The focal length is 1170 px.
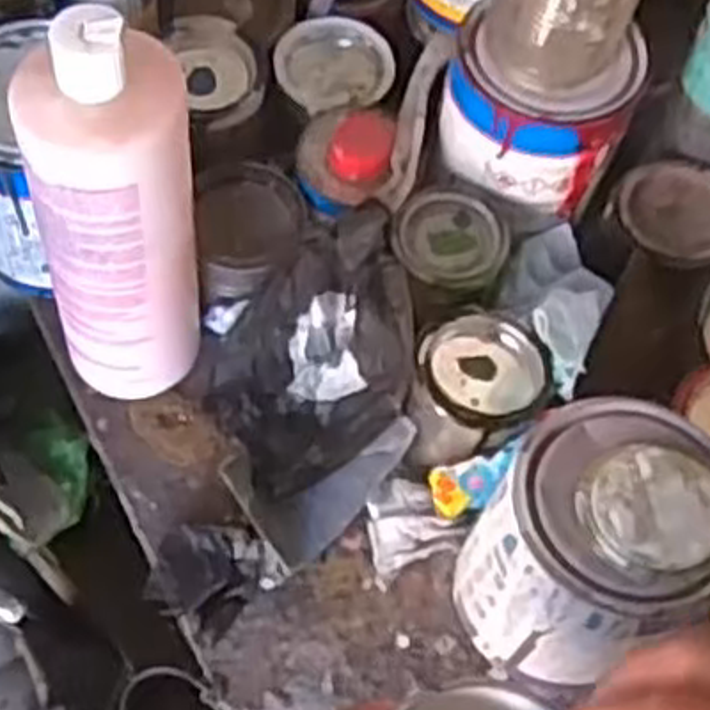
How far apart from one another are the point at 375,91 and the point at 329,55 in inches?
1.55

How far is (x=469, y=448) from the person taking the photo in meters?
0.641

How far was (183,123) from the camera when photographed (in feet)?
1.732

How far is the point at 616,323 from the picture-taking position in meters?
0.727

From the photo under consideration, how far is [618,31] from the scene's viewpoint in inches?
25.31

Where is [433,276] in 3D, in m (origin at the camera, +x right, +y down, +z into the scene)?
(0.042, -0.044, 0.668)

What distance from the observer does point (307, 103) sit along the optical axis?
72.8 centimetres

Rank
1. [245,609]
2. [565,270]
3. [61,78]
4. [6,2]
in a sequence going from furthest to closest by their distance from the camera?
1. [6,2]
2. [565,270]
3. [245,609]
4. [61,78]

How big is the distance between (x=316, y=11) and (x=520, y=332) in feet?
0.817

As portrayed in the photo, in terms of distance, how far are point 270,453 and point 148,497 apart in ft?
0.244

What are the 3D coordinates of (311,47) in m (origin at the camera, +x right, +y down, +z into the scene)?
(-0.028, -0.192, 0.744)

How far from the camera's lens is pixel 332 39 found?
74.4 centimetres

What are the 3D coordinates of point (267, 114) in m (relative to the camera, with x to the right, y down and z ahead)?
(-0.053, -0.142, 0.701)

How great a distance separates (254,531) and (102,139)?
0.245 metres

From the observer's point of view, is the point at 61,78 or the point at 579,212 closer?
the point at 61,78

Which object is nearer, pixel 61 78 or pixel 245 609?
pixel 61 78

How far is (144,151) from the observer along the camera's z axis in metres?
0.511

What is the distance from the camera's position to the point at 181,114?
0.526 metres

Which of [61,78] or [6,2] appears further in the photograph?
[6,2]

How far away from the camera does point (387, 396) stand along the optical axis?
648mm

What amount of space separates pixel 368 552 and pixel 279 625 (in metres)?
0.064

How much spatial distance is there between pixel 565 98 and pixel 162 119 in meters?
0.242

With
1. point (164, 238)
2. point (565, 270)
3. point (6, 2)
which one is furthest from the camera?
point (6, 2)
